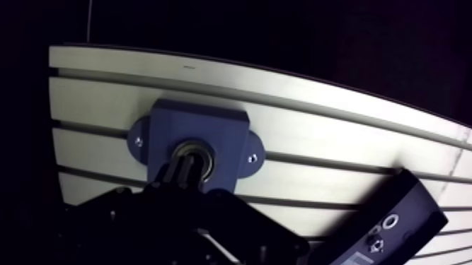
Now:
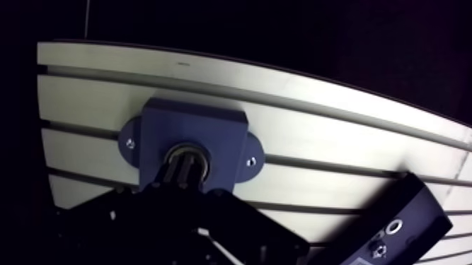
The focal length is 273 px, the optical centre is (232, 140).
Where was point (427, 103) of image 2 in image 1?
[421, 103]
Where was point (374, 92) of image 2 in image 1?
[369, 93]
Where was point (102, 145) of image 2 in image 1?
[112, 144]
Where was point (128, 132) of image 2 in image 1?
[137, 131]
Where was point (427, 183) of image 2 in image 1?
[421, 179]
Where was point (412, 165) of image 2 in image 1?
[407, 161]
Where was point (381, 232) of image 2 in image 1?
[378, 227]
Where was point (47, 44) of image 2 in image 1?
[58, 48]
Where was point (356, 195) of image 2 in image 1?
[352, 190]
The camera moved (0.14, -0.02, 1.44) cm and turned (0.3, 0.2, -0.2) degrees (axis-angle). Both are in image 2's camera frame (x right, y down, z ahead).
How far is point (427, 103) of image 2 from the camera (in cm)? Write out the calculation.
In image 1: (421, 103)
Lens distortion: too large to triangulate
Estimated depth ~ 21.7 cm
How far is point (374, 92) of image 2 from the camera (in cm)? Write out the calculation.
In image 1: (369, 93)
Lens distortion: too large to triangulate
Estimated depth ~ 21.0 cm
